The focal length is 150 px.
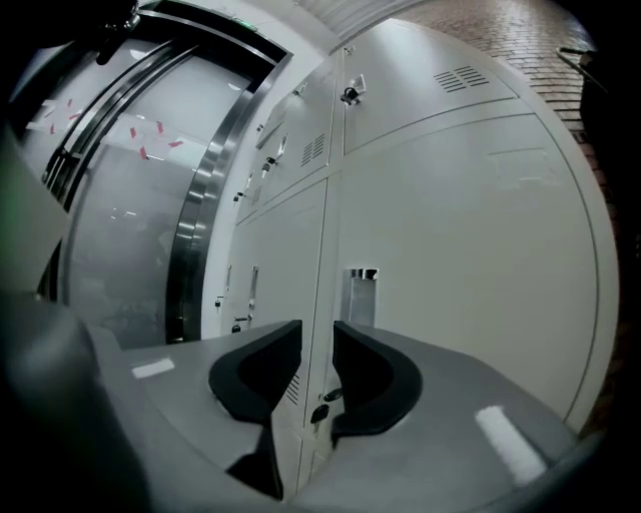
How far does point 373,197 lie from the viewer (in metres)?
0.176

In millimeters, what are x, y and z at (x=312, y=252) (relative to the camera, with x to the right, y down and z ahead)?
(-12, 0, 235)

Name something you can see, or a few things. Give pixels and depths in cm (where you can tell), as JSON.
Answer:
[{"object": "steel-framed glass door", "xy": [189, 221]}, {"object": "handle", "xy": [362, 296], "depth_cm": 16.3}]

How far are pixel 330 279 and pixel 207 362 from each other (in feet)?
0.553

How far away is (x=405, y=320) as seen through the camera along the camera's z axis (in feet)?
0.414

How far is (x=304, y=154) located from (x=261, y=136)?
0.617 metres

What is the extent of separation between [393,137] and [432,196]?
0.364 ft

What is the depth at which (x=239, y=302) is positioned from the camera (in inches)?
16.54

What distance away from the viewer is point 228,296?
51.4cm

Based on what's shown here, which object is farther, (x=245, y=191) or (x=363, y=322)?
(x=245, y=191)

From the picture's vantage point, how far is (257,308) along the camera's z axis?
1.087 ft

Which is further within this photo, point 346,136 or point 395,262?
point 346,136

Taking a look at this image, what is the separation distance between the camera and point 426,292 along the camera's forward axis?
0.119 metres

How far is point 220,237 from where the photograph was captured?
0.610 metres

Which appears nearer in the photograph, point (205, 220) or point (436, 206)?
point (436, 206)

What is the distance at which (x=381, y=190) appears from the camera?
0.558 feet

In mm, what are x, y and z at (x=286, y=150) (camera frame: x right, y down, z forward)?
(-104, -319, 413)

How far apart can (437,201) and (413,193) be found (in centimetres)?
2.8
